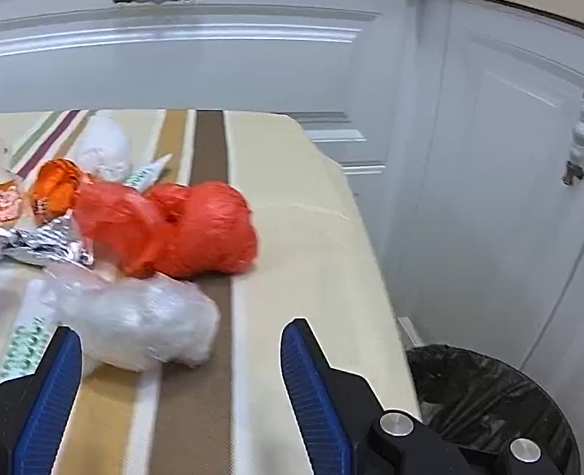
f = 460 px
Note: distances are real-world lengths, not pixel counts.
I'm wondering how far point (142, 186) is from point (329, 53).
0.473 m.
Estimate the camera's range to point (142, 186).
0.302 m.
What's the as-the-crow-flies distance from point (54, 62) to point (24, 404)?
0.594 m.
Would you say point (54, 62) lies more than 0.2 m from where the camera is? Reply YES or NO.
YES.
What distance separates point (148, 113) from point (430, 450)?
0.457 m.
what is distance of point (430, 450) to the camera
0.078 m.
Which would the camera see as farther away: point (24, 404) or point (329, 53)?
Point (329, 53).
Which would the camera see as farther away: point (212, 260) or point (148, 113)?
Point (148, 113).
